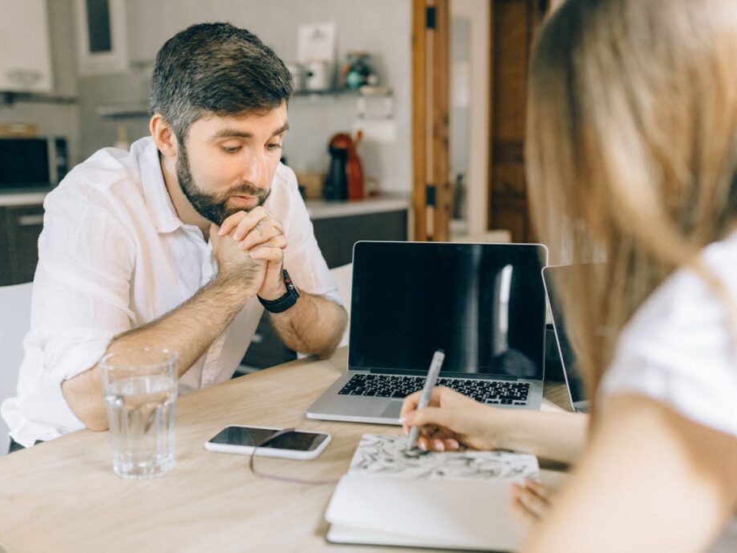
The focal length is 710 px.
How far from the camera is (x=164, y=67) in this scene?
1399 mm

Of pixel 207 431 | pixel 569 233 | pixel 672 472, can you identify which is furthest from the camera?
pixel 207 431

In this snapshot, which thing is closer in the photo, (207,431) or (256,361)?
(207,431)

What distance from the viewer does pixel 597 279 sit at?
2.02 ft

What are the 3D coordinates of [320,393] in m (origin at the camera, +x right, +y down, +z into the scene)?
(-0.08, 0.20, 1.23)

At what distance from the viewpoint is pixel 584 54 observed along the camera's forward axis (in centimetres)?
56

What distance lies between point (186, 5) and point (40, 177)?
4.14 ft

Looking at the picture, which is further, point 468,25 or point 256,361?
point 468,25

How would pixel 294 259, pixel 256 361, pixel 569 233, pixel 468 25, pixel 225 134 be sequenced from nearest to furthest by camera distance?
pixel 569 233 < pixel 225 134 < pixel 294 259 < pixel 256 361 < pixel 468 25

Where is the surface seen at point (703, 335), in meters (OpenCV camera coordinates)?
(0.23, 0.04, 0.47)

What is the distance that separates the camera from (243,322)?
159 centimetres

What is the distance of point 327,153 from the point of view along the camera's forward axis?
369 centimetres

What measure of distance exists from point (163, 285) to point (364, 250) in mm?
430

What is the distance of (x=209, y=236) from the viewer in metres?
1.51

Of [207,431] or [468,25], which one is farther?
[468,25]

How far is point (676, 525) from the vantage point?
1.57ft

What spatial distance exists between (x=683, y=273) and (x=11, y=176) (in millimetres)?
3825

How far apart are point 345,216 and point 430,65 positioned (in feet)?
2.74

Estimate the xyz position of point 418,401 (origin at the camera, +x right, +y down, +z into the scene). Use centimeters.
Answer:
(7, 18, 103)

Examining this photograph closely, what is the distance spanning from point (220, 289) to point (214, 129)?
304 millimetres

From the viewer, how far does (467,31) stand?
4.28 m

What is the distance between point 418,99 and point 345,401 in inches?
95.7

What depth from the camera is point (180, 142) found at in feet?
4.66
